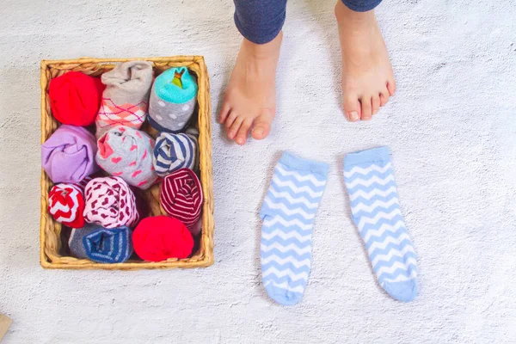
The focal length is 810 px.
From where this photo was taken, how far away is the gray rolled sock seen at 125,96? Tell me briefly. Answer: I'd estimate 109.2 cm.
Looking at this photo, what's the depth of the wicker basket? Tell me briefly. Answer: It's 115.8 cm away.
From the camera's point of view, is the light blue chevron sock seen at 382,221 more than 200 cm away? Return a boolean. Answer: False
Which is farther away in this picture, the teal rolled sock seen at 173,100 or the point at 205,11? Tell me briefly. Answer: The point at 205,11 is further.
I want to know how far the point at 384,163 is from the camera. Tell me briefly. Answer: About 117.9 cm.
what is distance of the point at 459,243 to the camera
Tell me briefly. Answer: 115.8 cm, roughly.
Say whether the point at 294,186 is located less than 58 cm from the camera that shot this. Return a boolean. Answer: False
